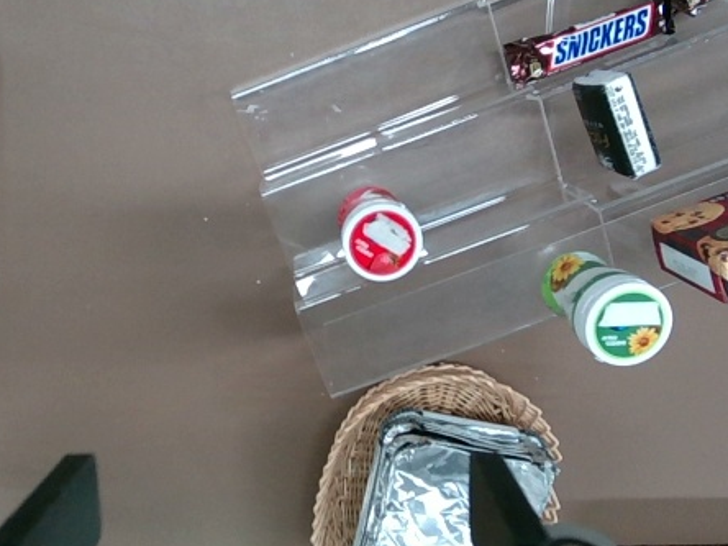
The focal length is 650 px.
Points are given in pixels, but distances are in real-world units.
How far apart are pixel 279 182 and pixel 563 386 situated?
13.17 inches

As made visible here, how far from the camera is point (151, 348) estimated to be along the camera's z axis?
1.979 feet

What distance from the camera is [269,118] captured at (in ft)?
1.790

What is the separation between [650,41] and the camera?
1.707 feet

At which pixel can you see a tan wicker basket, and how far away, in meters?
[363, 446], 0.623 meters

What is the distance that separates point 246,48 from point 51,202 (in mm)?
218

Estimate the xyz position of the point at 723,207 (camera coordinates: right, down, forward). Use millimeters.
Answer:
(238, -44, 445)

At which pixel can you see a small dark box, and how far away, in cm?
[615,120], 44.6 cm

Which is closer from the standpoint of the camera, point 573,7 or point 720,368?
point 573,7

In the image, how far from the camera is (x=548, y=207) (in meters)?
0.583

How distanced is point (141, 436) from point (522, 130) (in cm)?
45.5

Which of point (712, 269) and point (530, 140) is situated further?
point (530, 140)

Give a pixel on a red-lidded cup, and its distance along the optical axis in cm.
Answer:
[379, 236], 40.7 cm

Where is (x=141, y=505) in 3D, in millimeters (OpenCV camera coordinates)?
(-220, 230, 649)

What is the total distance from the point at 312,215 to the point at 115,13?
0.233 m

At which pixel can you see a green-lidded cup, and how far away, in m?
[609,309], 0.377 m

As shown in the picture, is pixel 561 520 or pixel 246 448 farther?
pixel 561 520

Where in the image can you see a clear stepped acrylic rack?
(518, 161)

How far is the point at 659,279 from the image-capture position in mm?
532

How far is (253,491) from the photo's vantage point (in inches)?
25.72

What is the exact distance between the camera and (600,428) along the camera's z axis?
662 mm

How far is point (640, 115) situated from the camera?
0.445 metres
